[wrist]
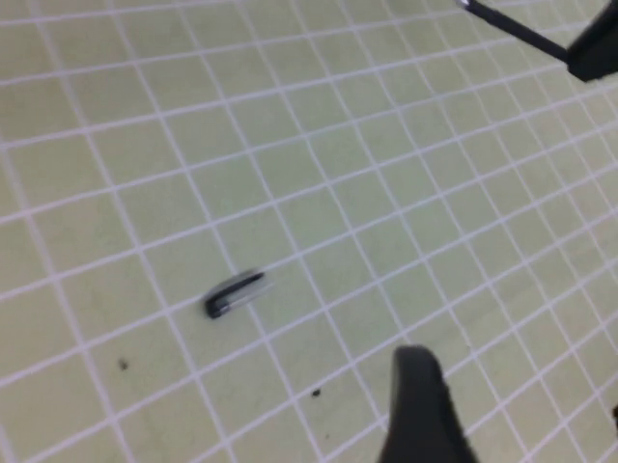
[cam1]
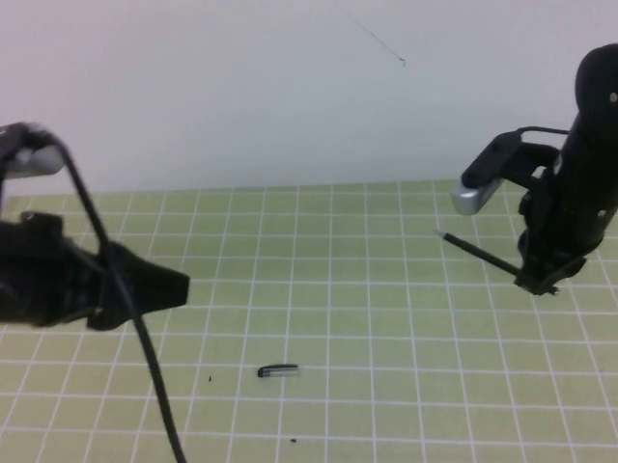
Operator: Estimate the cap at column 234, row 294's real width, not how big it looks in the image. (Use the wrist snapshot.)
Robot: Approximately 1.8 centimetres.
